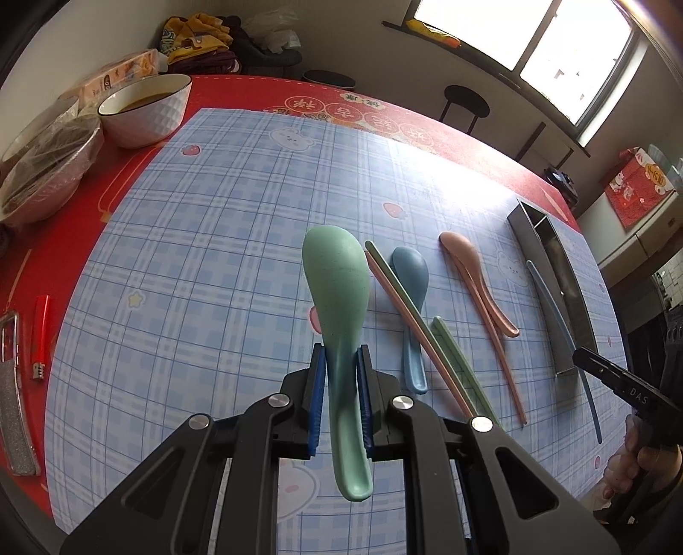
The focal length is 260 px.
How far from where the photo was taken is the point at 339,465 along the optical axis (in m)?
0.10

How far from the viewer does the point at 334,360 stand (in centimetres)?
11.8

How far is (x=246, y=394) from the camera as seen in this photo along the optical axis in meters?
0.16

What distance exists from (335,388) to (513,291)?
287 mm

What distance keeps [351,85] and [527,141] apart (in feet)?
3.62

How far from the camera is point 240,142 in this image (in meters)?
0.29

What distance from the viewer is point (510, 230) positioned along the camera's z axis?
0.36 m

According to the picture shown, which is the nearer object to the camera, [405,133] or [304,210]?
[304,210]

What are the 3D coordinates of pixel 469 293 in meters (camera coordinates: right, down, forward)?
(0.142, 0.011, 0.261)

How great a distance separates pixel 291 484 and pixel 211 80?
681mm

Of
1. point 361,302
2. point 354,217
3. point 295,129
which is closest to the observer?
point 361,302

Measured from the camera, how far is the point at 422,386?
0.18 meters

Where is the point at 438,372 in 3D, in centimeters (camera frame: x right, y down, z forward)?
(8.5, 7.6, 20.7)

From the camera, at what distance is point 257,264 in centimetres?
21.4

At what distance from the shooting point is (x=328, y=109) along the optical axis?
0.40 m

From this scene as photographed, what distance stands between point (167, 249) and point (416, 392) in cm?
23.9

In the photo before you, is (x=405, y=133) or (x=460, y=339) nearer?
(x=460, y=339)
